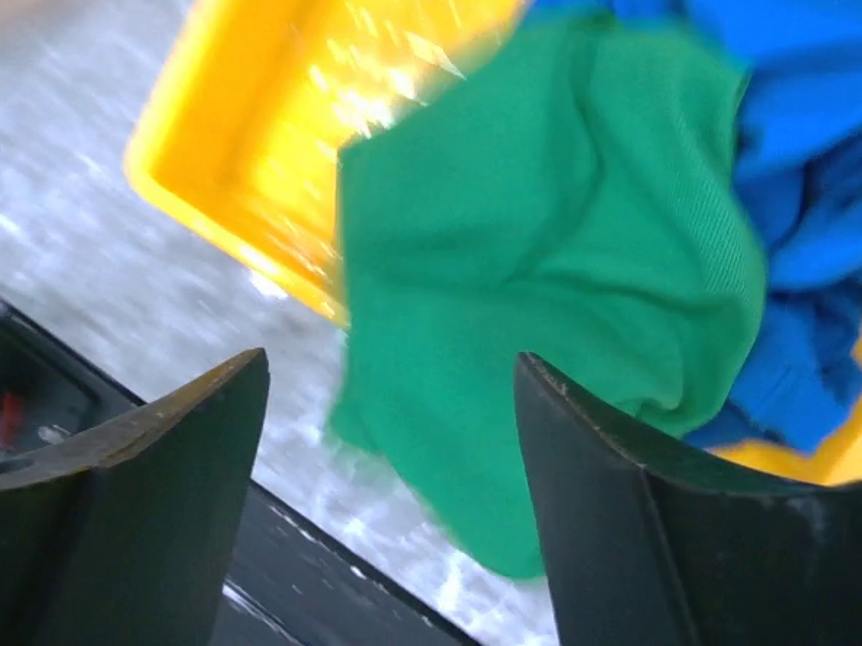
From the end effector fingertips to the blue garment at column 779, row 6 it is 18.4 centimeters.
